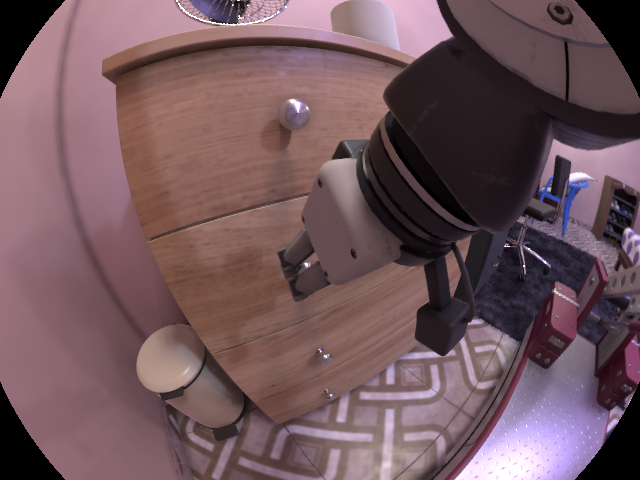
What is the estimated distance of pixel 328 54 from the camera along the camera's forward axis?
18.9 centimetres

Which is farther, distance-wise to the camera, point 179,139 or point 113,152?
point 113,152

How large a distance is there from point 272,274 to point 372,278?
0.194 m

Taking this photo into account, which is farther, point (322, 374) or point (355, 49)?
point (322, 374)

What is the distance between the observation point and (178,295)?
0.217 m

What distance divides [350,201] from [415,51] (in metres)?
1.228

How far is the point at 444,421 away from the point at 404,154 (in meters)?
0.866

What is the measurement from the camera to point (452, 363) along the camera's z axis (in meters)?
0.652

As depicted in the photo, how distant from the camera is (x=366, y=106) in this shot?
242 millimetres

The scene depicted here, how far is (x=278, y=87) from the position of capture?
186mm

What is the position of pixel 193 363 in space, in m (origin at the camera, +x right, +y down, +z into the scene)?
(-0.320, 0.313, 0.402)

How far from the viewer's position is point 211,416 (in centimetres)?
43.2

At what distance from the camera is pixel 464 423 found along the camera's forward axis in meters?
0.410

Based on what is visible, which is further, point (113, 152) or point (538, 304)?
point (538, 304)

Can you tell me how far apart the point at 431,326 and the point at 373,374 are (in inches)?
26.94

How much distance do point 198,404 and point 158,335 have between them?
23.3 cm

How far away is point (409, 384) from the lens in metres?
0.622

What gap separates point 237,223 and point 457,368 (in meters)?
0.944

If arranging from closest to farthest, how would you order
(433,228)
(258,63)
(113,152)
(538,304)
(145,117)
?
(433,228)
(145,117)
(258,63)
(113,152)
(538,304)

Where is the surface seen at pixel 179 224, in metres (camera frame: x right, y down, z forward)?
(-0.152, -0.017, 0.193)

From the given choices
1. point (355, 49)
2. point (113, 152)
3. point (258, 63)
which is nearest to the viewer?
point (258, 63)

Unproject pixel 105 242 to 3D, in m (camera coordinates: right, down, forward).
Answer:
(-0.712, 0.008, 0.440)

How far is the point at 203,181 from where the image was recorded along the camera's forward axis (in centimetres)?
19.0
